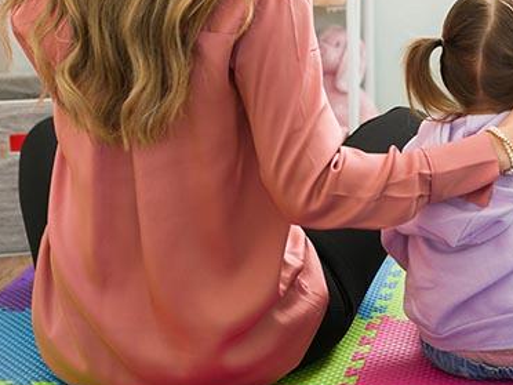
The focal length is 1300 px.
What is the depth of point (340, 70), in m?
3.064
